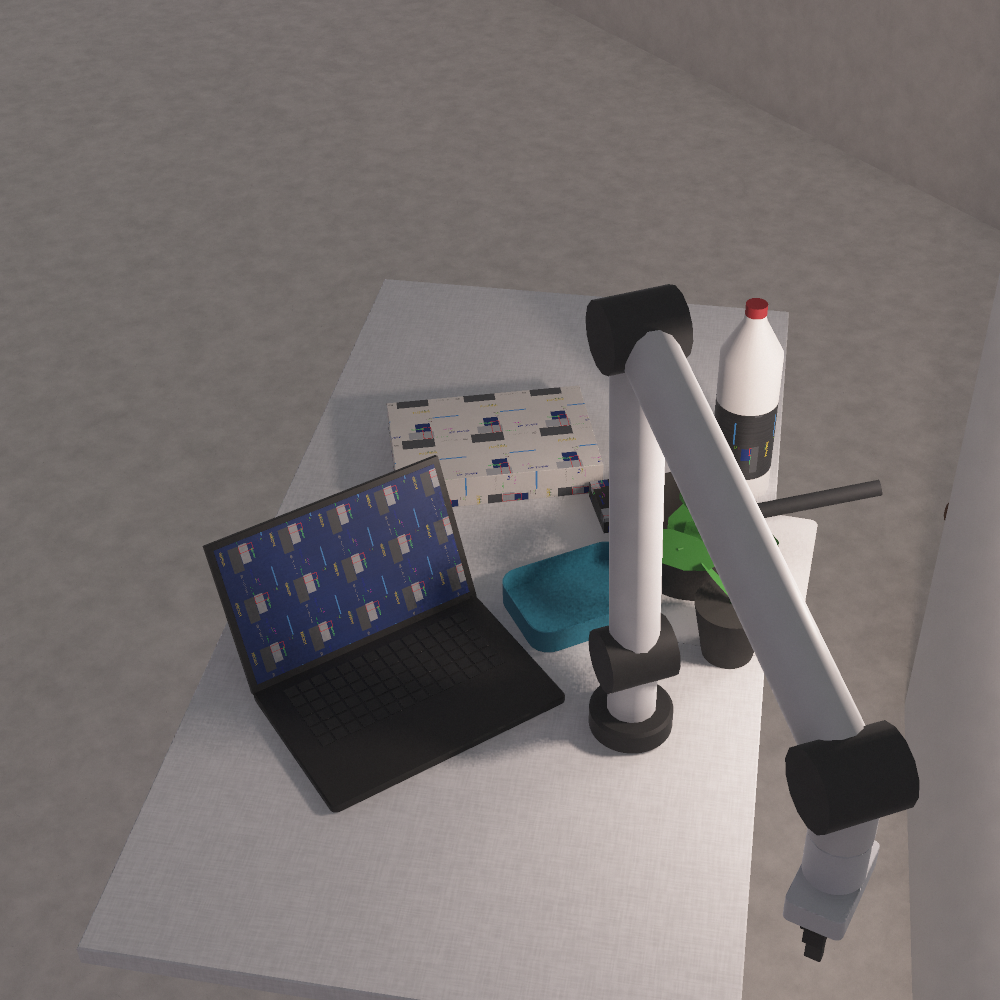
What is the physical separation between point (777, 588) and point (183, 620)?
225.9 cm

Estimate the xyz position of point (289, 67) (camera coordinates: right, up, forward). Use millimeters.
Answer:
(-792, 1627, 5708)

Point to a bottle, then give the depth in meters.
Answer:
[750, 393], 2.095 meters

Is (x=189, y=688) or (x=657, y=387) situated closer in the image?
(x=657, y=387)

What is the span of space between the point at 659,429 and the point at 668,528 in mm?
446

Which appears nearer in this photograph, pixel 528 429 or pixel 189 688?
pixel 528 429

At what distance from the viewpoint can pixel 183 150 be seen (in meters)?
5.194

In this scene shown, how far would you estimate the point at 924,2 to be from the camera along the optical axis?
4.577m

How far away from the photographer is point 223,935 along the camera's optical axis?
1.661 metres

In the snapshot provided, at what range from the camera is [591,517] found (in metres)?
2.195

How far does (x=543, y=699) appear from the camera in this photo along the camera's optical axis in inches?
75.05

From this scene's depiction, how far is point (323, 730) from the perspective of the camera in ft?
6.141

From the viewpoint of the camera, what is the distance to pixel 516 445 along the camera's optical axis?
2.245 meters

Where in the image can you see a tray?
(560, 597)

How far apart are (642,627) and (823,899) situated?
0.455m

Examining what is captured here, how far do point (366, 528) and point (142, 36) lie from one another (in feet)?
15.014

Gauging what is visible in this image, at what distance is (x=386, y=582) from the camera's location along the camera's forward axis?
1.988 m

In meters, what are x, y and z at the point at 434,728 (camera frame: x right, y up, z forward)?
(-0.081, -0.282, 1.872)

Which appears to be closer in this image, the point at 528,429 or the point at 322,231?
the point at 528,429
